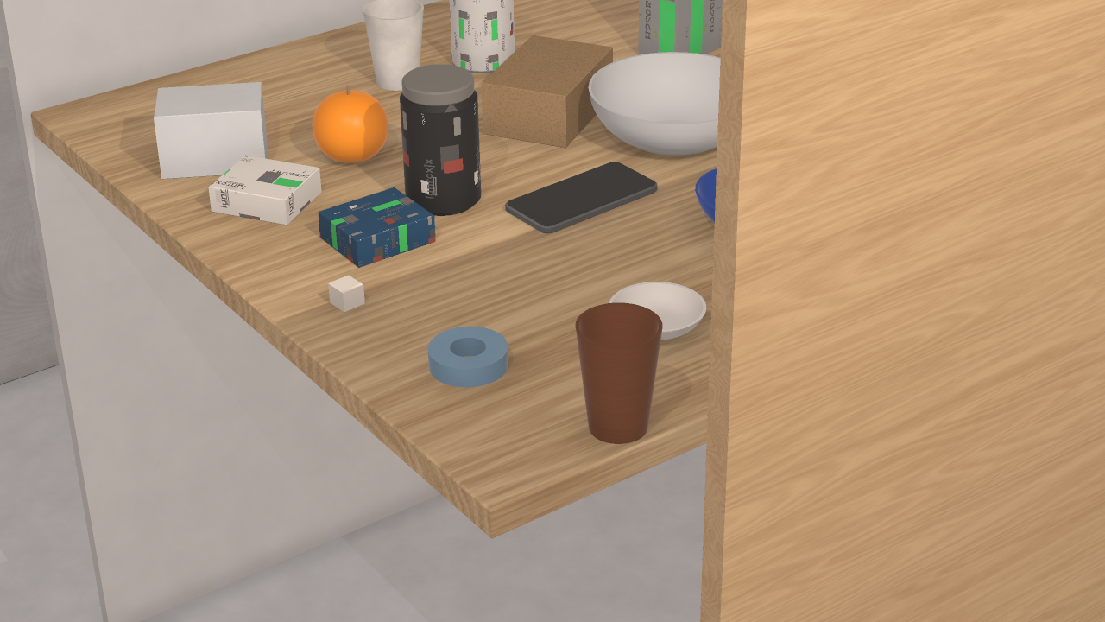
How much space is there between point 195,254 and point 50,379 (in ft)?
4.257

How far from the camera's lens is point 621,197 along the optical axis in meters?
1.936

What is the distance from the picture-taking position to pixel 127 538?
2481 mm

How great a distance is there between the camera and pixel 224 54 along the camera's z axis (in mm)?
2265

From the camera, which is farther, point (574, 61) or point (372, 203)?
point (574, 61)

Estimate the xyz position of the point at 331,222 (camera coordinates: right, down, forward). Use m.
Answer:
(-0.214, -0.086, 1.853)

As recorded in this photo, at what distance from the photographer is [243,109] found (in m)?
1.977

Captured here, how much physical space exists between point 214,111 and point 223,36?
30.7 cm

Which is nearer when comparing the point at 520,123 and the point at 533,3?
the point at 520,123

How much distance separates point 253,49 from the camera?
2.286 m

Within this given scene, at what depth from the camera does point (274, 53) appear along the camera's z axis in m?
2.282

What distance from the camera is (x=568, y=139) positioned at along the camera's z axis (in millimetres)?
2053

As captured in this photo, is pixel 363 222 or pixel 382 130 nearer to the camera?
pixel 363 222

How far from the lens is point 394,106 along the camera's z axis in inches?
84.58

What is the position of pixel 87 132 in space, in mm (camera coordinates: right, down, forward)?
(-511, -196, 2100)

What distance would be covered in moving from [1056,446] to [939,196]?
0.299m

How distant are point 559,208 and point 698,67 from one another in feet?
0.993

